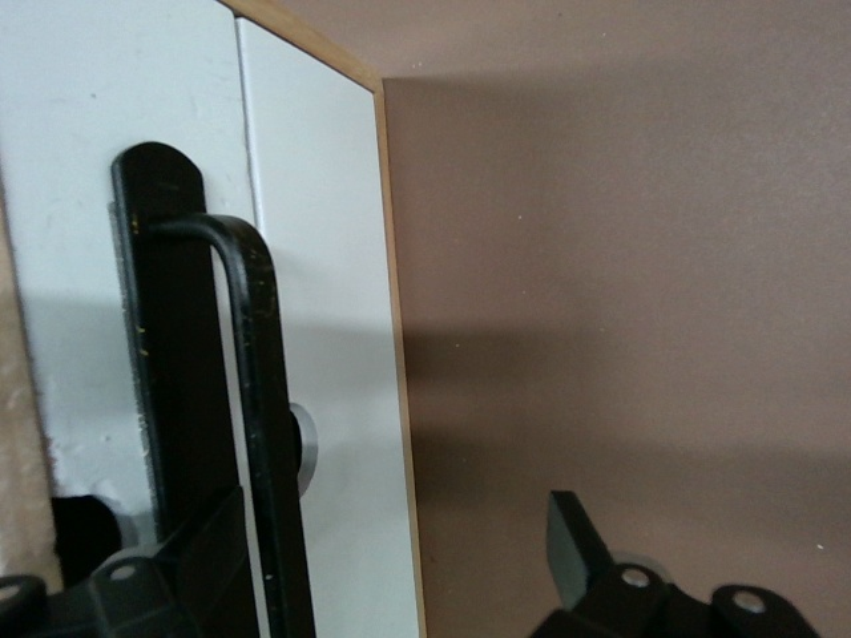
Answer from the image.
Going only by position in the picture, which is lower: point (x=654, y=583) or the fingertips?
Point (x=654, y=583).

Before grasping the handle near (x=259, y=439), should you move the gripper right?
No.

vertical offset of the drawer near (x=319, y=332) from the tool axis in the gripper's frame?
Up: 2in.

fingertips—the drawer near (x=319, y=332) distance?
3in.

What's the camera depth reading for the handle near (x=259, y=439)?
5in.

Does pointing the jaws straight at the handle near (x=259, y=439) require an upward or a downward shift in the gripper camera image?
Up.

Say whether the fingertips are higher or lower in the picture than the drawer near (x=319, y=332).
Lower.

